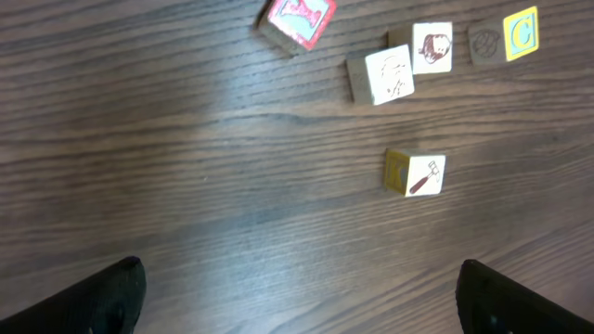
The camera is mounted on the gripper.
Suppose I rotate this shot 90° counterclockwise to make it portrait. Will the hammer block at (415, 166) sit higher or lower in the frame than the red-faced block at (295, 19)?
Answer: higher
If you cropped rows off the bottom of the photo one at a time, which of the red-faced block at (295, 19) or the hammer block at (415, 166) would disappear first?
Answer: the hammer block
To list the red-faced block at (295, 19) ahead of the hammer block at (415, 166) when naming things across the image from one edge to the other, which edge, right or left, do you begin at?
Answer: left
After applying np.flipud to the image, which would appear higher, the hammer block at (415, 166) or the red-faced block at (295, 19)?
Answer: the hammer block
